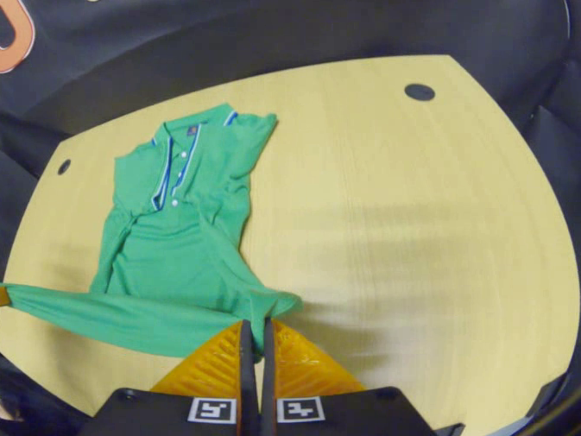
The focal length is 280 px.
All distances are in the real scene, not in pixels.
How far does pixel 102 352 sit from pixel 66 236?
0.28 metres

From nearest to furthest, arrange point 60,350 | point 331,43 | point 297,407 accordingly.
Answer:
point 297,407
point 60,350
point 331,43

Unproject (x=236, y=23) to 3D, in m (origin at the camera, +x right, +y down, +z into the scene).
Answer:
(-0.086, -0.407, 0.386)

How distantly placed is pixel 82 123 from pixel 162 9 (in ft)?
1.52

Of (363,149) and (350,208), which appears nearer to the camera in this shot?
(350,208)

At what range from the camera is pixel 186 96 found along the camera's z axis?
547mm

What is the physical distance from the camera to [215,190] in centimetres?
36.5

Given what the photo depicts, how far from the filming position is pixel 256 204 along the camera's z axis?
1.159ft

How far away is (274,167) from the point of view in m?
0.38

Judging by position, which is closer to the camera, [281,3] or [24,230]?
[281,3]

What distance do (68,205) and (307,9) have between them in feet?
2.17

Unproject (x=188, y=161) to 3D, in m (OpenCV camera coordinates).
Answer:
(-0.163, -0.104, 0.416)

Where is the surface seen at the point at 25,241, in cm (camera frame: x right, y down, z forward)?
(-63.6, 8.0, 43.8)

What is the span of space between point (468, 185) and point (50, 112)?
96.0cm

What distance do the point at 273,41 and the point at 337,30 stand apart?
131mm

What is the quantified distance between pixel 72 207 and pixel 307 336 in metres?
0.53

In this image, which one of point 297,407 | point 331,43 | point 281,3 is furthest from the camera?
point 331,43

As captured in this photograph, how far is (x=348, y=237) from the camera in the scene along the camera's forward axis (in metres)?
0.30

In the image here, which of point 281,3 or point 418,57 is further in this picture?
point 418,57

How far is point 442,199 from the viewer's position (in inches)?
11.75

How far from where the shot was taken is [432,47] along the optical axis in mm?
424

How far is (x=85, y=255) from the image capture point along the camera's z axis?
37.3 centimetres

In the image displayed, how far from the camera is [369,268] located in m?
0.28
